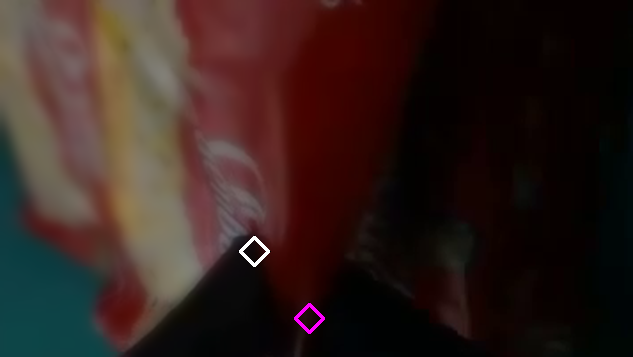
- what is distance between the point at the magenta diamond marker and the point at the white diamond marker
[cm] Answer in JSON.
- {"value_cm": 1.6}
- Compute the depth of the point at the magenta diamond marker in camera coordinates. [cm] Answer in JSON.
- {"value_cm": 8.6}
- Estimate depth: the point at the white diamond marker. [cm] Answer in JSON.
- {"value_cm": 9.5}
